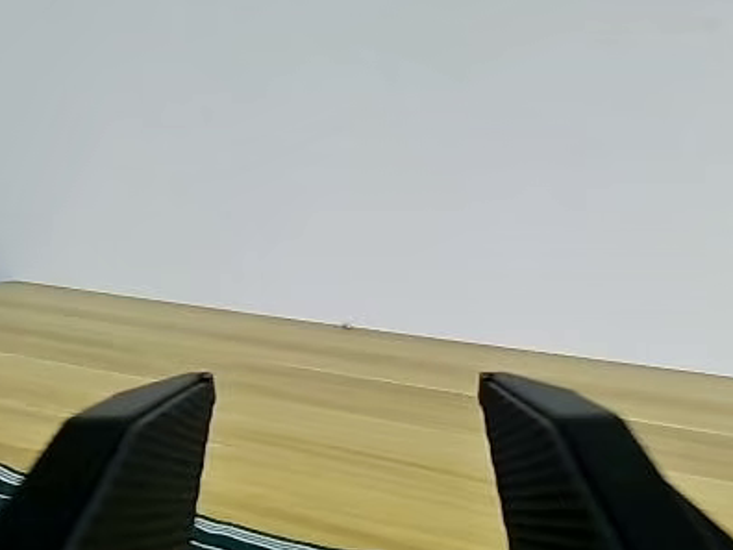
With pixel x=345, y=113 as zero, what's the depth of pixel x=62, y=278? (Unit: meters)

0.166 meters

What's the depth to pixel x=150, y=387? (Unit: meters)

0.087 meters

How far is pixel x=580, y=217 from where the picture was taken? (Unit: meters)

0.688 meters

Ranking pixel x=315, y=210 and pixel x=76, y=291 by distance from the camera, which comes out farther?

pixel x=76, y=291

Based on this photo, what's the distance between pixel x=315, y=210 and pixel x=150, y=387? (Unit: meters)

0.696 meters

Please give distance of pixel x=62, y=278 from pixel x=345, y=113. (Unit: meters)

0.540 meters

